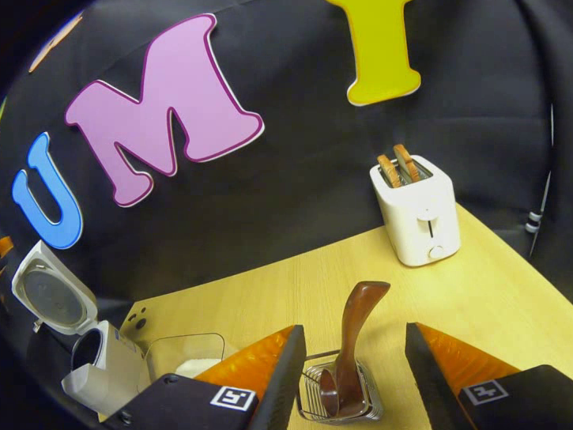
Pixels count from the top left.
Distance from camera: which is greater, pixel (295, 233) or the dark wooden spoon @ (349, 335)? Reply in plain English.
Between pixel (295, 233) and the dark wooden spoon @ (349, 335), the more distant from the lens is pixel (295, 233).
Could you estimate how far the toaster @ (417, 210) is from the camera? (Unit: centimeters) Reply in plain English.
Looking through the camera, the toaster @ (417, 210) is about 33.9 cm away.
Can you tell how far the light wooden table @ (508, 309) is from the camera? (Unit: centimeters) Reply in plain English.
From the viewpoint of this photo, the light wooden table @ (508, 309) is 22.3 cm away.
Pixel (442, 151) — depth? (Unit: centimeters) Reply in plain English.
Relative to the camera, pixel (442, 151) sits at a depth of 44.3 cm.
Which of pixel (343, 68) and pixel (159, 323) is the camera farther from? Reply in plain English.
In terms of distance to the camera, between pixel (343, 68) and pixel (159, 323) the larger belongs to pixel (159, 323).
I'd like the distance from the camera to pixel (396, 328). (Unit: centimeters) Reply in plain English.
In camera coordinates, pixel (396, 328) has a depth of 30.9 cm.
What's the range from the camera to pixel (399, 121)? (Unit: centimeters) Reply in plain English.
From the viewpoint of this photo, pixel (399, 121) is 42.7 cm away.
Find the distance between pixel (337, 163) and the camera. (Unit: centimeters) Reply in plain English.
Measured from the camera, pixel (337, 163) is 47.7 cm away.
